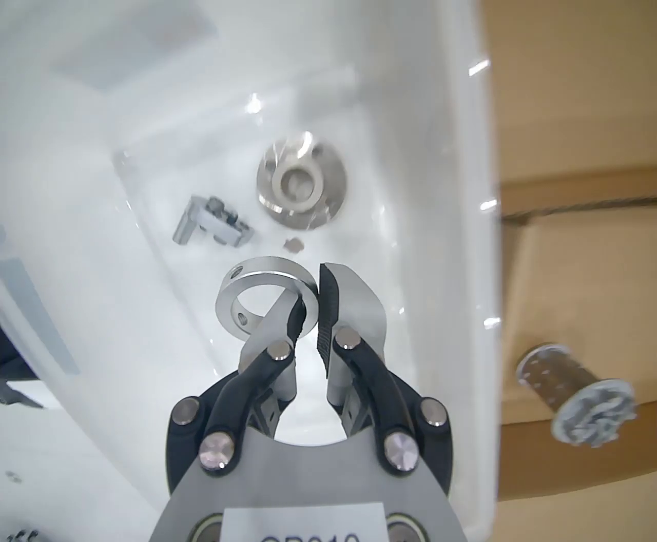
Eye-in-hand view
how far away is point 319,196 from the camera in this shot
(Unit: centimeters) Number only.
16.8

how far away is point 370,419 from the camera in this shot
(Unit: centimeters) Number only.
6.9

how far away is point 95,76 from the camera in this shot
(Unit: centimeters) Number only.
15.4

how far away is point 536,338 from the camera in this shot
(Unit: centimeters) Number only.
20.1

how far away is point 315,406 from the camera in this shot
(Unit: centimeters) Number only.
24.7

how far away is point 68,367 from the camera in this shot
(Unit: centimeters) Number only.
24.0

